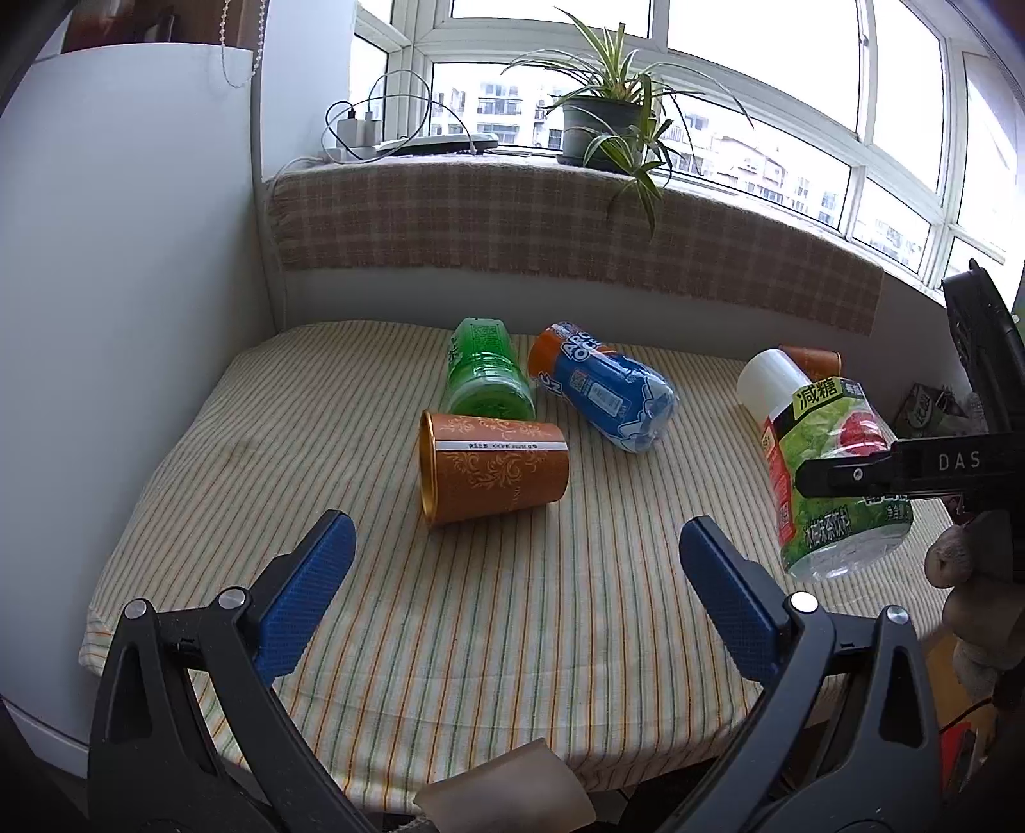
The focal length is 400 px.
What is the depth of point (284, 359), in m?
0.38
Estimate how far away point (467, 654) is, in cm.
17.8
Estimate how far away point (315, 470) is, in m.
0.27
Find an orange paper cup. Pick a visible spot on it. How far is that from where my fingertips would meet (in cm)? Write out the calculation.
Where the fingertips would meet: at (512, 509), depth: about 13.1 cm
Orange paper cup: at (491, 466), depth: about 21.6 cm
Forward = object depth - fingertip depth = 21.6 - 13.1 = 8.5 cm
Right of the fingertips: about -1.2 cm
Down from the fingertips: about -0.1 cm
Straight-line distance = sqrt(forward^2 + right^2 + down^2) = sqrt(8.5^2 + (-1.2)^2 + (-0.1)^2) = 8.6 cm
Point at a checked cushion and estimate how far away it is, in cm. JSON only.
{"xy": [577, 238], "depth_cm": 43.3}
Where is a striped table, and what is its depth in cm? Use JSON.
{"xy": [449, 641], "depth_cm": 18.3}
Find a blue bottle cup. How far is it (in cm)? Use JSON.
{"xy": [606, 395], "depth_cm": 29.1}
